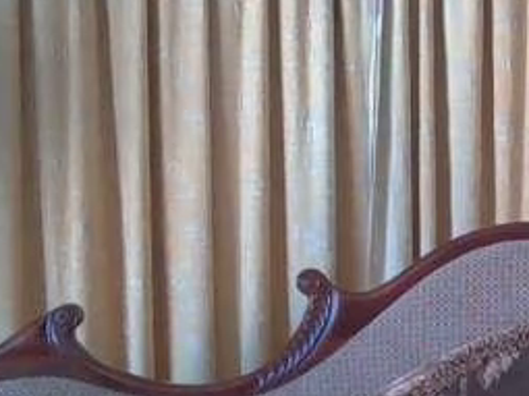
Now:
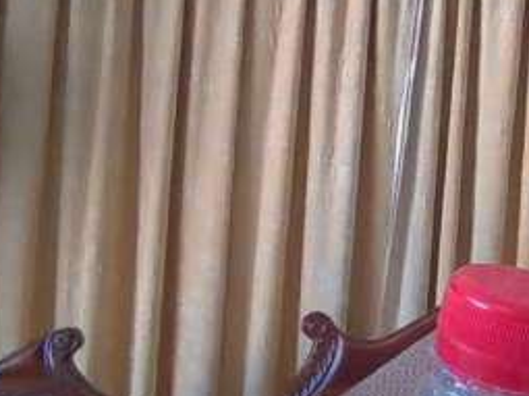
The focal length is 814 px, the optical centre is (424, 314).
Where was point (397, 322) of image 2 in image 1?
[385, 274]
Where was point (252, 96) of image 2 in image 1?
[222, 65]
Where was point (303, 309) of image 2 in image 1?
[293, 269]
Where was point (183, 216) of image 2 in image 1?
[165, 189]
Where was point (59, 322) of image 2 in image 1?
[52, 303]
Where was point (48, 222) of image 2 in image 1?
[31, 206]
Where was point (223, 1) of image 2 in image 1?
out of view
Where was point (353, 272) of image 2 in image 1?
[338, 231]
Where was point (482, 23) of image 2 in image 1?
out of view
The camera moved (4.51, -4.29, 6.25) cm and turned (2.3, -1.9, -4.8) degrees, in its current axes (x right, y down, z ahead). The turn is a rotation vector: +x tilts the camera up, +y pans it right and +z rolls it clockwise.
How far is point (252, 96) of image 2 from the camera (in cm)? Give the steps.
Match in image 1: (222, 65)
Lens distortion: small
With the camera's turn undone = (222, 65) rotated by (-2.3, 1.9, 4.8) degrees = (272, 87)
Shift in x = 272 - 252 = 20 px
Pixels from centre = 272 - 424 = -152 px
Depth = (focal length * move right - pixels from centre * move ahead) / shift = (814 * 4.51 - (-152) * 6.25) / 20 = (3671.14 - (-950)) / 20 = 4621.14 / 20 = 231.1 cm
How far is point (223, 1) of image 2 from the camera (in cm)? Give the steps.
Match in image 1: out of view, so can't triangulate
Depth by eye ≈ 229.4 cm
